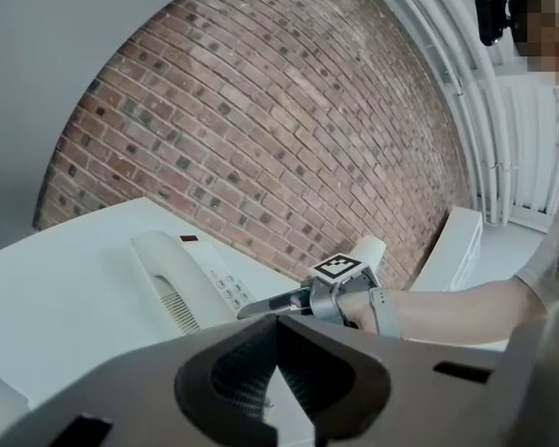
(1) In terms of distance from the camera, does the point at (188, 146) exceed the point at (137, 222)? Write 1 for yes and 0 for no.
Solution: 1
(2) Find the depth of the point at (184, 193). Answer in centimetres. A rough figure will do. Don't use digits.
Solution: fifty-six centimetres
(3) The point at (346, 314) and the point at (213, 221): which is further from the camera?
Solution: the point at (213, 221)
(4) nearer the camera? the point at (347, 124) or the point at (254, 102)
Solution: the point at (254, 102)
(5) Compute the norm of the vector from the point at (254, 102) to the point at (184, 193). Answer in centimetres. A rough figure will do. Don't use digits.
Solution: forty-one centimetres
